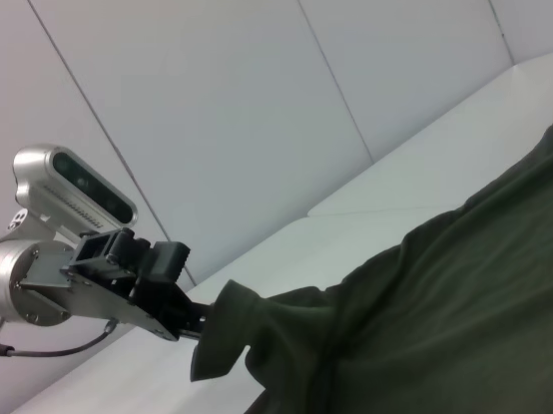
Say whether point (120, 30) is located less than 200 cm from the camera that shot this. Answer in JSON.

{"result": true}

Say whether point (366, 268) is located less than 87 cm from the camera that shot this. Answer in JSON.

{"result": true}

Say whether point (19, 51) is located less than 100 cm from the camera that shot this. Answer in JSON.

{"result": true}

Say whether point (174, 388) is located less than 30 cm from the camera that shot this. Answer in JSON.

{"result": false}

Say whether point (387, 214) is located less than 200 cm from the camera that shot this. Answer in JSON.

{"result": true}

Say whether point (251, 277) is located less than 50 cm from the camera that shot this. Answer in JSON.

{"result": false}

